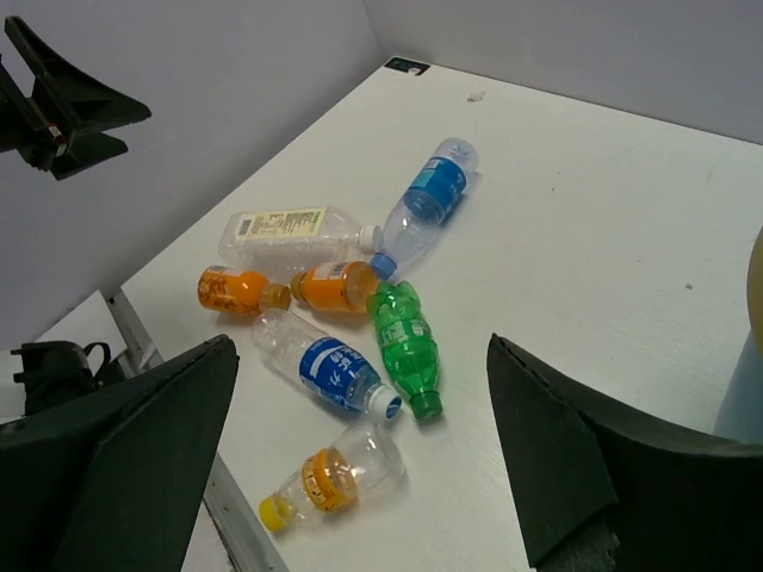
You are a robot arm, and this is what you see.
Someone behind the camera is looking at the blue-capped bottle seen at x=433, y=196. Which way should they turn their head to see the orange-filled bottle seen at x=242, y=292, left or right?
=> Left
With a horizontal ruler's zero at the left edge of the photo, which has the larger reading, the white cap seen at x=385, y=404 or the orange-filled bottle seen at x=242, y=292?
=> The white cap
The white cap seen at x=385, y=404 is bigger than the orange-filled bottle seen at x=242, y=292 in real life: false or true?
=> False
